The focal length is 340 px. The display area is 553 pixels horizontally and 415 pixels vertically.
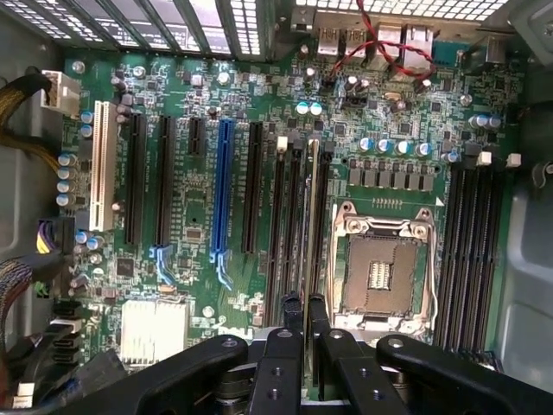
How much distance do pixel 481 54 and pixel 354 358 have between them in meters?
0.219

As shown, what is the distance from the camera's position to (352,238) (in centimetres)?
24.0

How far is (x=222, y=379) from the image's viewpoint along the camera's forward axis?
9.7cm

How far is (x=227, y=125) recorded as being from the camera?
22.8 centimetres

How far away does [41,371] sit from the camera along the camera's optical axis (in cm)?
21.5

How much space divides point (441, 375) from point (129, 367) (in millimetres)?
220

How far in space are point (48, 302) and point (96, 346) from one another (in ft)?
0.150

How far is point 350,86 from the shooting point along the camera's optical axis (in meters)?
0.228

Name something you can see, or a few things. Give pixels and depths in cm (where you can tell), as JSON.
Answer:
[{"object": "empty processor socket", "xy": [380, 269], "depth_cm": 24.2}, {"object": "ram", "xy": [310, 216]}]

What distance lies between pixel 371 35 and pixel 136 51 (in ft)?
0.520

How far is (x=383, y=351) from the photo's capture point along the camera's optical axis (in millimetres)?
101

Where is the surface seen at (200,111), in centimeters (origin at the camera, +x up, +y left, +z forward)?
(7.0, 5.3, 23.6)

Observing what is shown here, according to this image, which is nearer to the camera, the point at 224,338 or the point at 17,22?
the point at 224,338

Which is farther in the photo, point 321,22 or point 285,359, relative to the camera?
point 321,22

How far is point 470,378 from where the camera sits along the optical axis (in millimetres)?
84

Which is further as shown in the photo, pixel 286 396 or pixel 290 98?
pixel 290 98

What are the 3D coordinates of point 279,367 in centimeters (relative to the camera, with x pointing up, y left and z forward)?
(-4.0, -0.1, 8.8)

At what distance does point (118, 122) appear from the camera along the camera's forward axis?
0.735 feet
